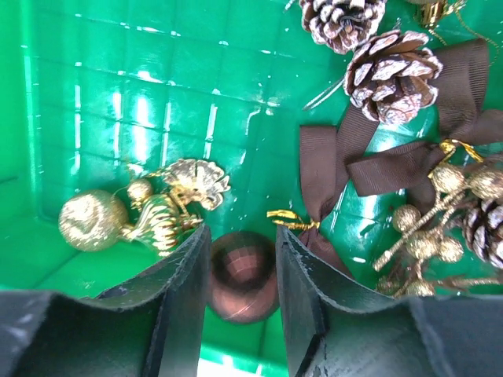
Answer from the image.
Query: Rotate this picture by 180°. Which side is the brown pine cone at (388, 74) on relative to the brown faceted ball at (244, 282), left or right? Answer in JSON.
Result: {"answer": "left"}
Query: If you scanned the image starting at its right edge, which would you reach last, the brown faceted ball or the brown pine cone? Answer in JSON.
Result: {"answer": "the brown faceted ball"}
